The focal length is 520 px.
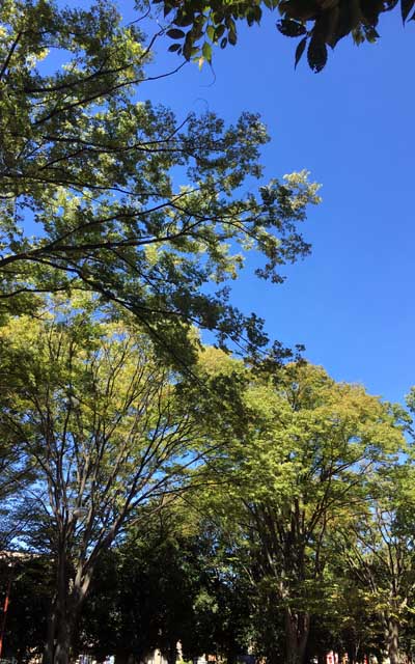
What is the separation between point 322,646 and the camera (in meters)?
29.3

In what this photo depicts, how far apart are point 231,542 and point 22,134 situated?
66.6 feet

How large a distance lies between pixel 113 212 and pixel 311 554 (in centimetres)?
1984

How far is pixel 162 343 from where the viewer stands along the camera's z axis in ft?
25.2

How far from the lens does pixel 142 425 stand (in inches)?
567

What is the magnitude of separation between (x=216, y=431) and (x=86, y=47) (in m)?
7.76

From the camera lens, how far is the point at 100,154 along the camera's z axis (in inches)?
270

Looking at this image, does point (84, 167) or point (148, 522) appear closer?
point (84, 167)

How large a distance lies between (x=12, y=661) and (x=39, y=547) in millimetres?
7913

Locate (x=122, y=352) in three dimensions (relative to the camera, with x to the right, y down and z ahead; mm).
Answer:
(-2226, 533, 13797)

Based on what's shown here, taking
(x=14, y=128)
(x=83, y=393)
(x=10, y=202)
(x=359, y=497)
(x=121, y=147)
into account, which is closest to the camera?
(x=14, y=128)

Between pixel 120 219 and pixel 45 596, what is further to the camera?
pixel 45 596

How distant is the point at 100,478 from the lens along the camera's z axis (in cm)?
1532

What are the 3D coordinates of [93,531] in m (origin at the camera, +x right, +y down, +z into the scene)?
(-3.30, 5.80, 15.23)

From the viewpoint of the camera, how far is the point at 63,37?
6.21 metres

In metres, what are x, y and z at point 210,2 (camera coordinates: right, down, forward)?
(0.01, -1.68, 2.67)

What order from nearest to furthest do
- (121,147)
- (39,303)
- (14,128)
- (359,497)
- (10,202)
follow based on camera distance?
(14,128), (121,147), (10,202), (39,303), (359,497)

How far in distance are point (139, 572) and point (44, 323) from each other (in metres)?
15.9

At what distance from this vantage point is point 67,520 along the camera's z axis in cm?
1330

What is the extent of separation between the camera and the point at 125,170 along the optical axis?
6.90 meters

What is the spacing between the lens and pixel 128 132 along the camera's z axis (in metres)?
6.73

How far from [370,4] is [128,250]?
6.21m
